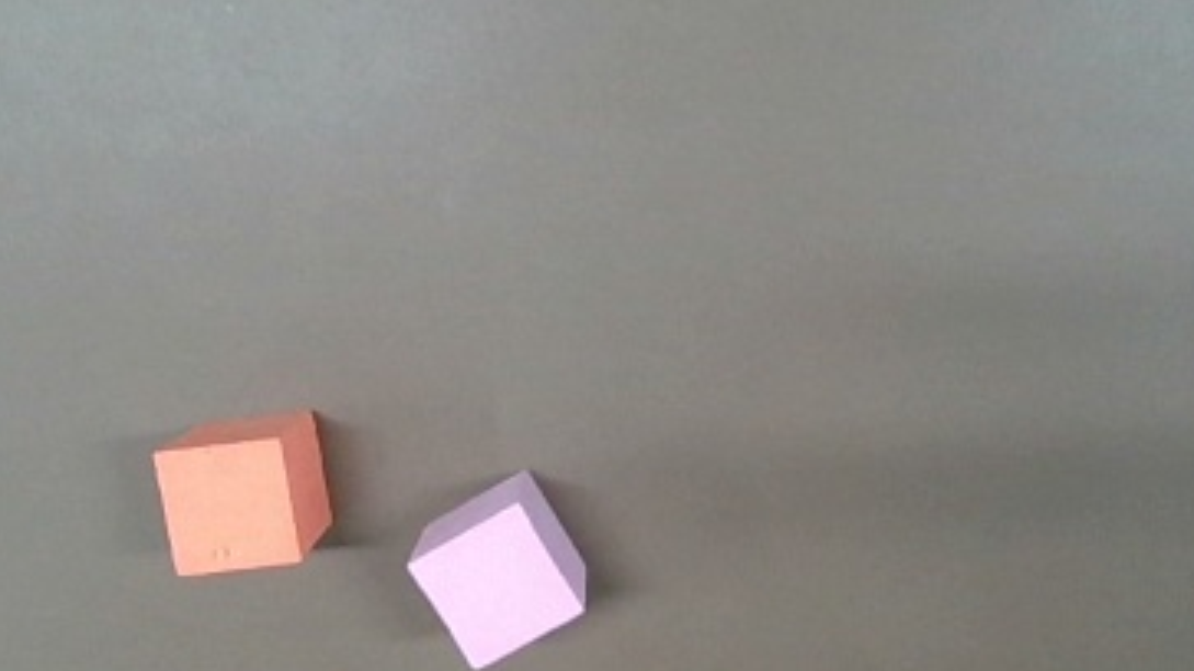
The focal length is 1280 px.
The camera's distance to the pink block seen at 498,567 comes out to 579mm.
From where the picture was taken, the orange block seen at 241,485 is about 580mm away.
The true width of the pink block seen at 498,567 is 66mm.
